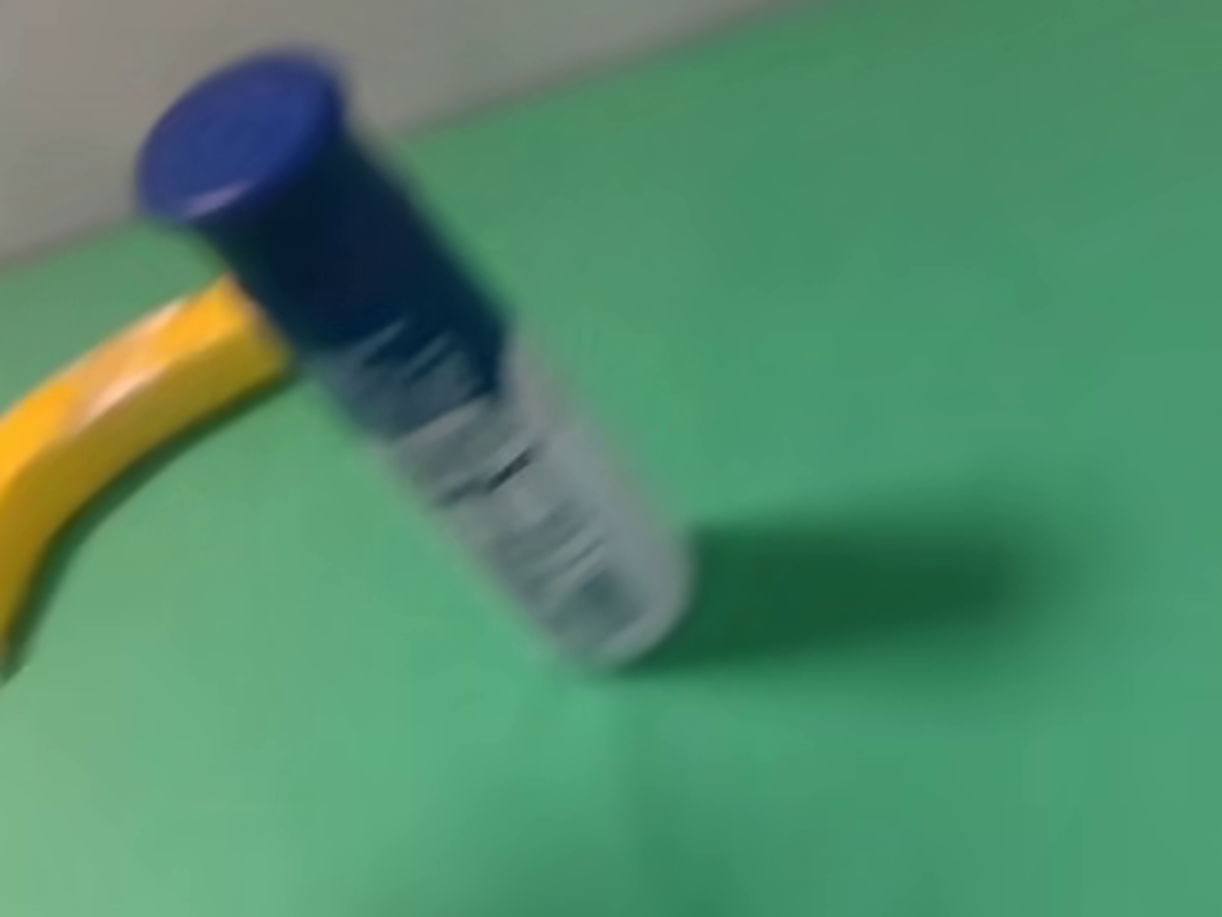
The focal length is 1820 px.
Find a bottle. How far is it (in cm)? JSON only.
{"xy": [258, 161], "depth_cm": 34.1}
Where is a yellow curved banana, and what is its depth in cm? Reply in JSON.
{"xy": [198, 355], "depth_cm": 58.0}
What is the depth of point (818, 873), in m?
0.42
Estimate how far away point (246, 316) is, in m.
0.58
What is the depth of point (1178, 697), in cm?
40.7
